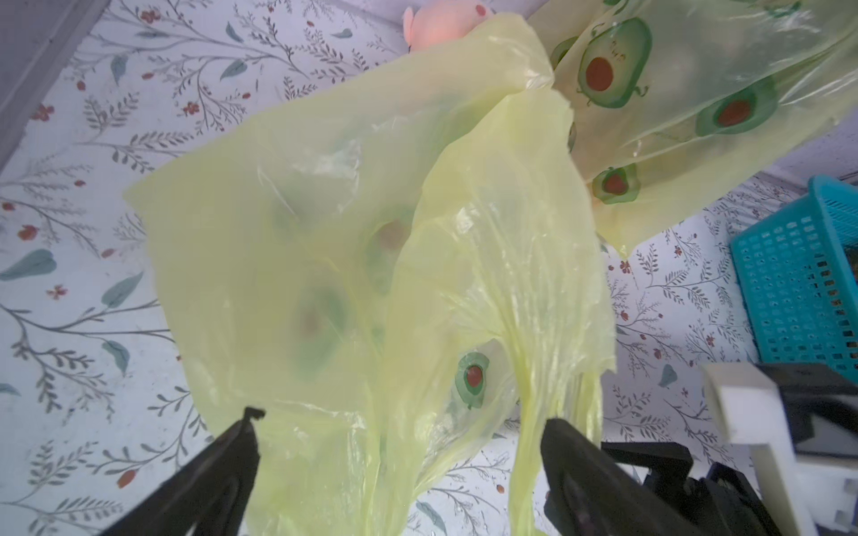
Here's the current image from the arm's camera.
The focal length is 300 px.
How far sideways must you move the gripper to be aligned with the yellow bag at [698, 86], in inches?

8.4 inches right

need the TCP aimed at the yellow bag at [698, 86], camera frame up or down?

Up

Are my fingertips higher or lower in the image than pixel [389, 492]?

Higher

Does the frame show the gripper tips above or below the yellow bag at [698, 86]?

Below

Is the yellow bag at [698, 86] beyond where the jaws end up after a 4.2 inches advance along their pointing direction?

Yes

